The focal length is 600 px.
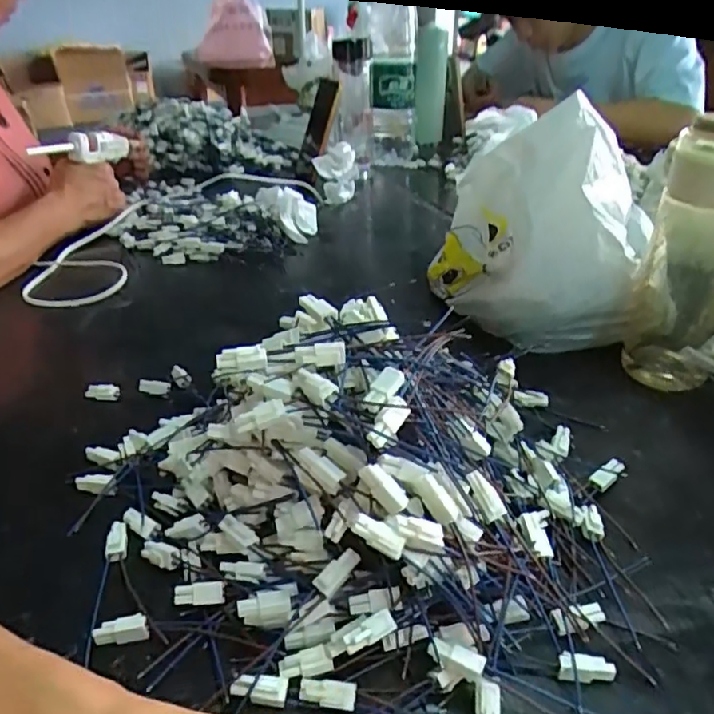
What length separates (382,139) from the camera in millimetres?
1152

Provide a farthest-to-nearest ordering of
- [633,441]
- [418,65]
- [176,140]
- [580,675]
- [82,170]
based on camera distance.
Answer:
[176,140] → [418,65] → [82,170] → [633,441] → [580,675]

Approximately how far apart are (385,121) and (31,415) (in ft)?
2.619

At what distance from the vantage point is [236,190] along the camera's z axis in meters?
0.878

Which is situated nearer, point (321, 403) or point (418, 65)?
point (321, 403)

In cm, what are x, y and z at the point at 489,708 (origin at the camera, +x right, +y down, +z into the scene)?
(5.7, 15.1, 25.7)

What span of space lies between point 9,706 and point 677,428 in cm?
44.1

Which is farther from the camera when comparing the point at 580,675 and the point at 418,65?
the point at 418,65

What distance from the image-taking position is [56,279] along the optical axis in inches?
26.54

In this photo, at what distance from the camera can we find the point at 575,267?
46.9 centimetres

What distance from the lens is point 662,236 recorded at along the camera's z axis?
0.472 metres

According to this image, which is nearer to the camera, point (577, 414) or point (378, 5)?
point (577, 414)

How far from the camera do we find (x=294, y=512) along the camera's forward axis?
11.76 inches

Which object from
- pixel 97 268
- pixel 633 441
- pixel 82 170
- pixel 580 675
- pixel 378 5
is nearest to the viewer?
pixel 580 675

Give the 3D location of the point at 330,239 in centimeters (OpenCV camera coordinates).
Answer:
(-3.7, -16.2, 82.1)

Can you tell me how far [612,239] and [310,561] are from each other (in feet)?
1.118

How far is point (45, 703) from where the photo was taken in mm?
201

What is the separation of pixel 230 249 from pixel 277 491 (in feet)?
1.609

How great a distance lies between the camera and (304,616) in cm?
28.6

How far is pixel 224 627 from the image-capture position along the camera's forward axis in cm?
29.6

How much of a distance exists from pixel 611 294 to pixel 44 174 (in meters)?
0.814

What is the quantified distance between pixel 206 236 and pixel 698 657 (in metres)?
0.666

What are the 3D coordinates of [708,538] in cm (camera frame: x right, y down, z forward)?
(21.0, 10.9, 35.7)
